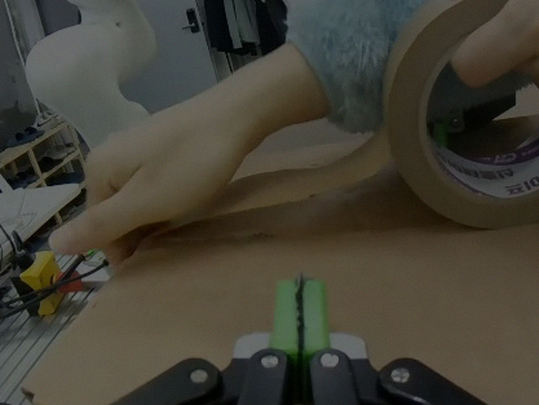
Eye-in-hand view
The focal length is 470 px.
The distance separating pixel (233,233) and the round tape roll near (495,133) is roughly 7.4 inches.
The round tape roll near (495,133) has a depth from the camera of 11.3 inches.
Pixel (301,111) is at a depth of 9.5 inches.
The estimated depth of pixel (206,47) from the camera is 147.6 inches.
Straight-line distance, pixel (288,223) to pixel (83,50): 17.4 inches.
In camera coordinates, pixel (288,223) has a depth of 10.0 inches.
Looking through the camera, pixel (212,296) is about 8.2 inches away.
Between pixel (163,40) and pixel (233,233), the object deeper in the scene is pixel (163,40).
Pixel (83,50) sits 21.6 inches from the camera.
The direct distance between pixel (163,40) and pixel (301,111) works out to 153.1 inches.
